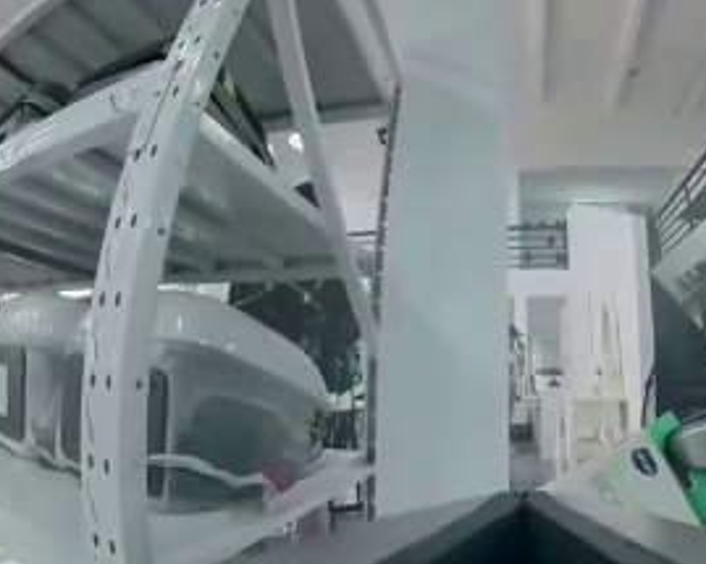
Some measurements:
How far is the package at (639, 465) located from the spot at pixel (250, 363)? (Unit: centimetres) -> 45.2cm
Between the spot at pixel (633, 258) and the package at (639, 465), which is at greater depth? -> the spot at pixel (633, 258)
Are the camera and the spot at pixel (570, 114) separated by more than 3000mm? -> yes
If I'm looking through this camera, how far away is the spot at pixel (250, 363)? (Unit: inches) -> 20.4in
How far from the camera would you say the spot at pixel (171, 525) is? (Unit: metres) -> 0.397m
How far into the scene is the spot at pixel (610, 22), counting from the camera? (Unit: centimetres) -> 280.1cm
